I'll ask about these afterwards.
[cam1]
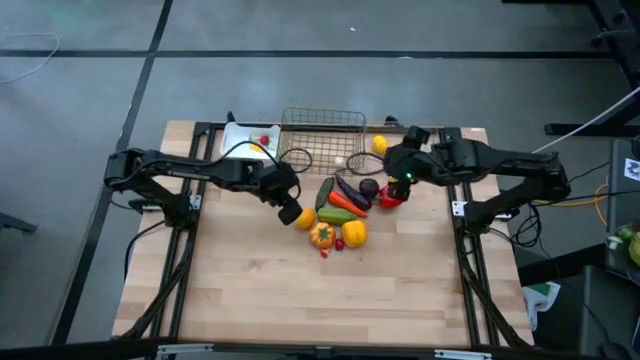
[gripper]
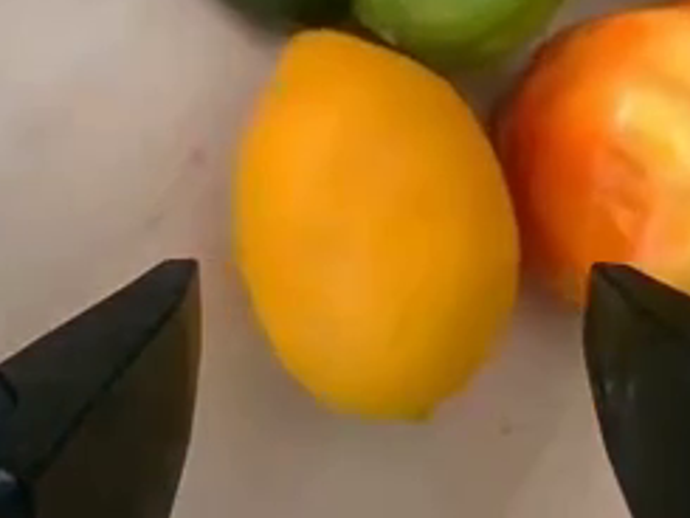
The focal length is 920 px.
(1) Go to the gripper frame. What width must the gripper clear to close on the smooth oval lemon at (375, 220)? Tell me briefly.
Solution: 2.4 inches wide.
